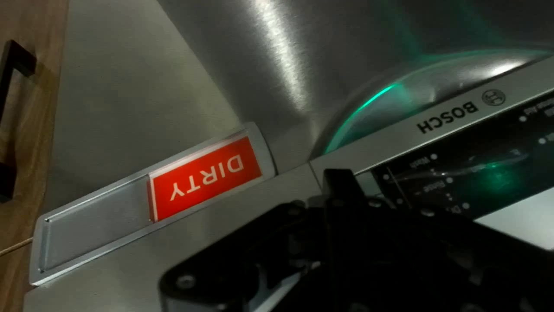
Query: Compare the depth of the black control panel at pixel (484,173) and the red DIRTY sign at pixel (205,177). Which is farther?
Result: The red DIRTY sign.
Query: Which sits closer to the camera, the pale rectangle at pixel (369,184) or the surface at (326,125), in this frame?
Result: The pale rectangle at pixel (369,184).
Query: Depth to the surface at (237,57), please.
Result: Roughly 28.3 cm.
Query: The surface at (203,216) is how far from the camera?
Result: Roughly 19.8 cm.
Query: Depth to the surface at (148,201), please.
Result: Roughly 21.9 cm.
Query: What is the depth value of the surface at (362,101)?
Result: Roughly 22.3 cm.
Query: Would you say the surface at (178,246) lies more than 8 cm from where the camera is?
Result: Yes.
